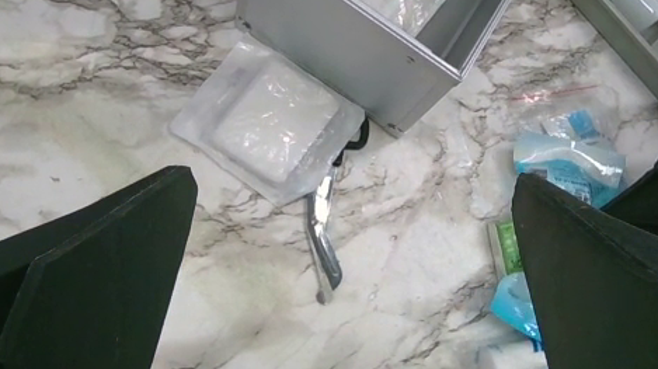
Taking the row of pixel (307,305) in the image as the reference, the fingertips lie above it.
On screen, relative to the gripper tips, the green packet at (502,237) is lower.
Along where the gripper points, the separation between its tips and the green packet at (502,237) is 11.5 cm.
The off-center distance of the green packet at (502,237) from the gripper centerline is 10.6 cm right.
